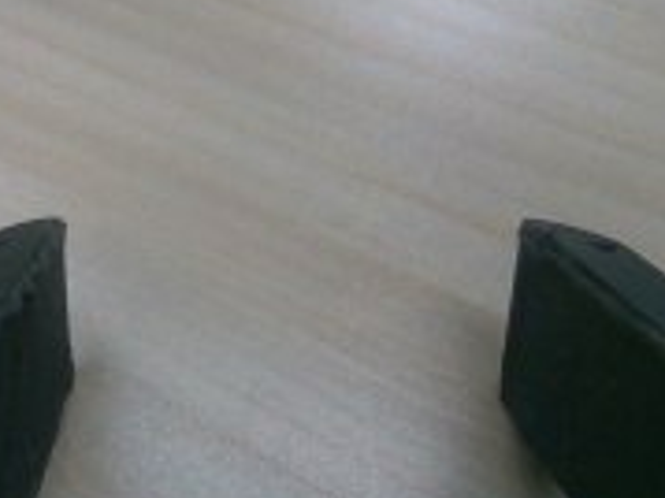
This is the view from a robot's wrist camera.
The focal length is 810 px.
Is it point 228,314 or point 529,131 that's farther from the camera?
point 529,131

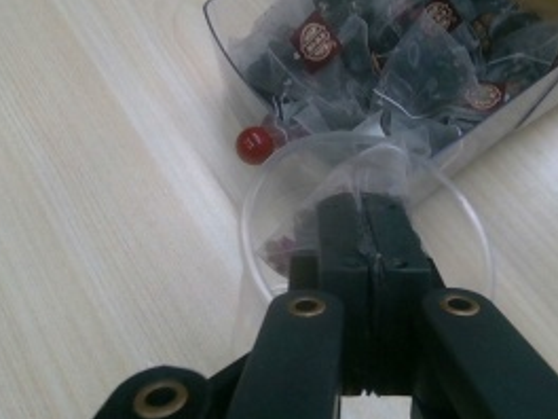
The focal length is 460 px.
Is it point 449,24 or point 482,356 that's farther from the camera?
point 449,24

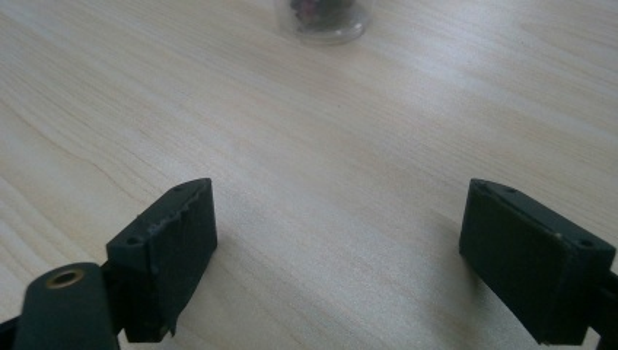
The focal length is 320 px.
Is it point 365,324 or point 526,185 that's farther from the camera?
point 526,185

